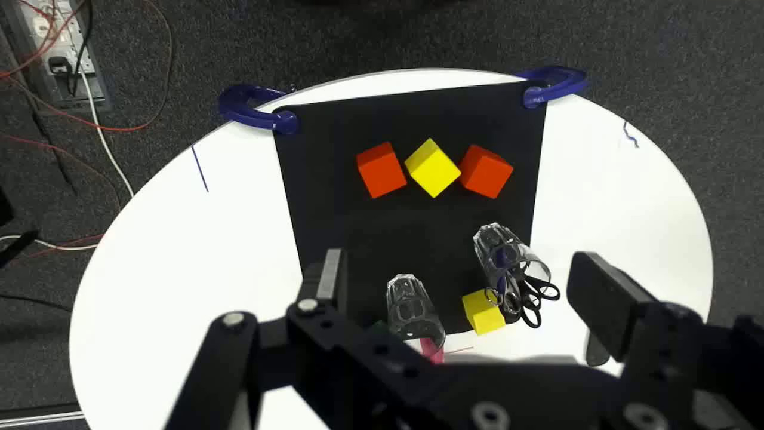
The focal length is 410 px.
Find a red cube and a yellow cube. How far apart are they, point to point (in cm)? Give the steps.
Red cube: pixel (486, 171), depth ≈ 53.8 cm
Yellow cube: pixel (433, 171), depth ≈ 52.9 cm
Difference across the image ≈ 7.1 cm
Depth difference = 53.8 - 52.9 = 0.9 cm
Total distance = √(difference across the image² + depth difference²) = √(7.1² + 0.9²) = 7.2 cm
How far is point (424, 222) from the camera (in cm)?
62.2
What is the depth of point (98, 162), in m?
1.244
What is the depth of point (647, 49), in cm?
130.2
